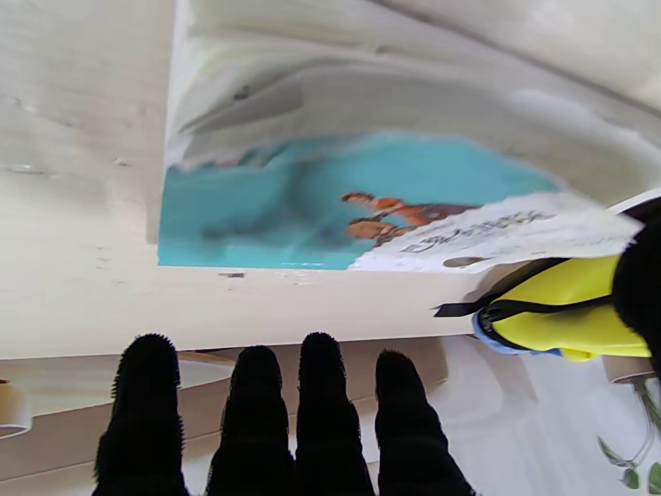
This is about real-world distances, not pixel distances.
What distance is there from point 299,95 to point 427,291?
260mm

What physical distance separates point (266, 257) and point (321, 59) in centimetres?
14.0

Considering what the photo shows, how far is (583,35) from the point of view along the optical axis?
0.102m

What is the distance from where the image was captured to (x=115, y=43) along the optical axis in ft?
0.310

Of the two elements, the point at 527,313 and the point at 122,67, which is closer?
the point at 122,67

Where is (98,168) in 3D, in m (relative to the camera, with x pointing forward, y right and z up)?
(0.138, -0.081, 0.028)

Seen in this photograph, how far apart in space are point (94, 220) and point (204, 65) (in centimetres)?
10.5

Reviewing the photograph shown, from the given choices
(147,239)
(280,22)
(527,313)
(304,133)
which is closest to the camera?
(280,22)

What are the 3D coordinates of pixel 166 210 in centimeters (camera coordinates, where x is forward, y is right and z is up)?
(16.2, -6.8, 1.6)

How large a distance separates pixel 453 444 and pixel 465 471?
43 mm

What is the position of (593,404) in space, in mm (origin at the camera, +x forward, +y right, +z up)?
(811, 598, -355)

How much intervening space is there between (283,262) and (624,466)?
0.955 m

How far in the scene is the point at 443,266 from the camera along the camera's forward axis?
10.93 inches

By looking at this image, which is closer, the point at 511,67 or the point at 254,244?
the point at 511,67

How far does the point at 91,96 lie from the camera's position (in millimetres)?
108

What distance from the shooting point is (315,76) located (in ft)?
0.345

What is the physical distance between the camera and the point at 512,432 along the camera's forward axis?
2.254ft

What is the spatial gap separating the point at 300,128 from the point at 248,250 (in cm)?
10.2

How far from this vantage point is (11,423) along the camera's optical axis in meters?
0.446

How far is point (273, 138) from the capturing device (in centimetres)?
12.7

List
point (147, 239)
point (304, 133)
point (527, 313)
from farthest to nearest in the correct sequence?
point (527, 313), point (147, 239), point (304, 133)

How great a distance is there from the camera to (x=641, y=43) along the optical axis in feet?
0.349

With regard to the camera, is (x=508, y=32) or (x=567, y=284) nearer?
(x=508, y=32)
